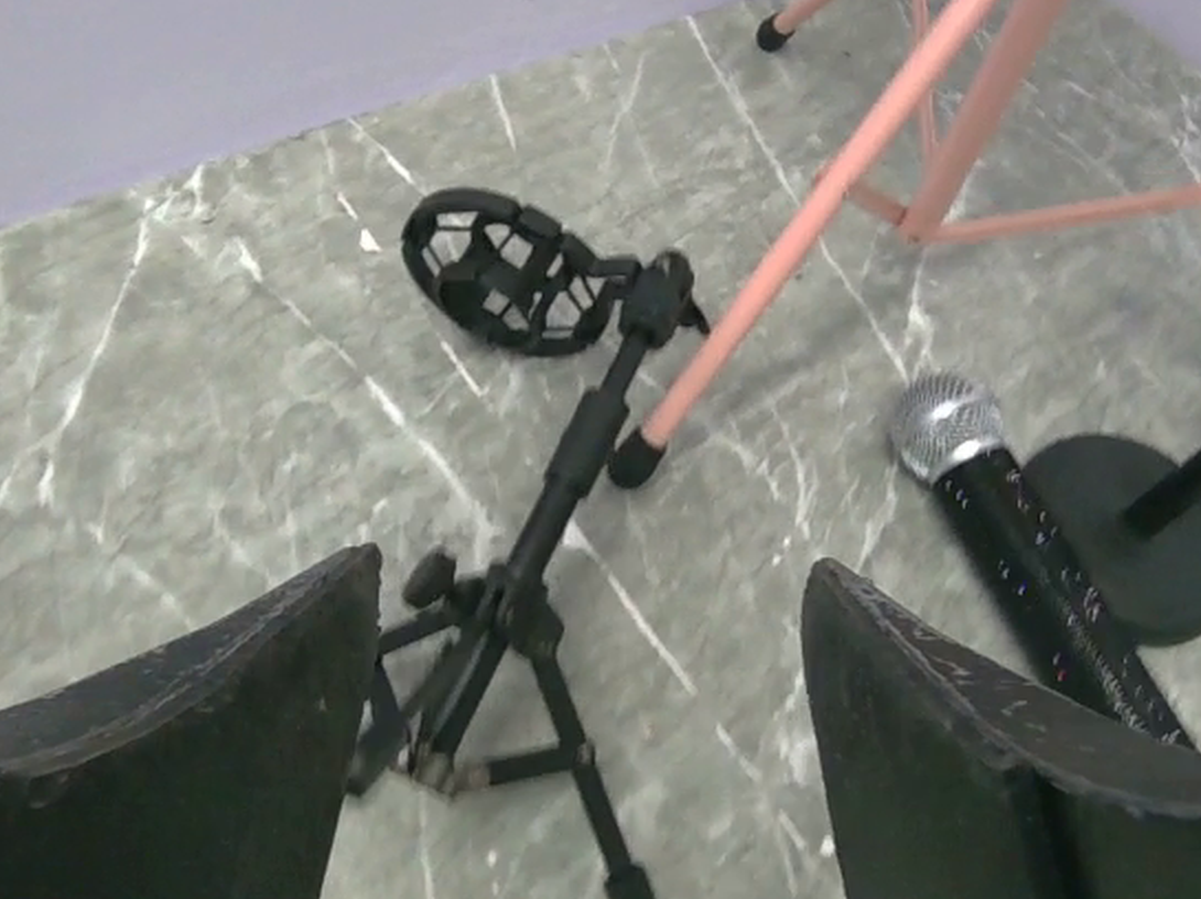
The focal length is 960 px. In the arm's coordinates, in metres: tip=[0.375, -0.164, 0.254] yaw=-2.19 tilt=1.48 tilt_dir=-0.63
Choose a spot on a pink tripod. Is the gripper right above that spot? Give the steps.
Pink tripod: pixel (864, 159)
Where the gripper would land: (525, 871)
Gap right in the picture ≈ 0.106 m
Gap up in the picture ≈ 0.228 m
Picture right, in the arm's axes = (cos(yaw), sin(yaw)) = (cos(-2.19), sin(-2.19)) = (-0.580, -0.814)
Picture up, in the arm's axes = (-sin(yaw), cos(yaw)) = (0.814, -0.580)
Move = gap right × picture right + gap up × picture up = 0.106 × (-0.580, -0.814) + 0.228 × (0.814, -0.580) = (0.124, -0.219) m
Target = tip + move = (0.375, -0.164) + (0.124, -0.219) = (0.499, -0.383) m
Length of the move = √(0.124² + (-0.219)²) = 0.252 m
Lined up (within 0.02 m)? 0.252 ≥ 0.02, so no
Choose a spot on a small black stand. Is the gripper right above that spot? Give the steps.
Small black stand: pixel (578, 443)
Where the gripper would land: (525, 871)
Gap right in the picture ≈ 0.006 m
Gap up in the picture ≈ 0.131 m
Picture right, in the arm's axes = (cos(yaw), sin(yaw)) = (cos(-2.19), sin(-2.19)) = (-0.580, -0.814)
Picture up, in the arm's axes = (-sin(yaw), cos(yaw)) = (0.814, -0.580)
Move = gap right × picture right + gap up × picture up = 0.006 × (-0.580, -0.814) + 0.131 × (0.814, -0.580) = (0.103, -0.081) m
Target = tip + move = (0.375, -0.164) + (0.103, -0.081) = (0.478, -0.245) m
Length of the move = √(0.103² + (-0.081)²) = 0.131 m
Lined up (within 0.02 m)? 0.131 ≥ 0.02, so no
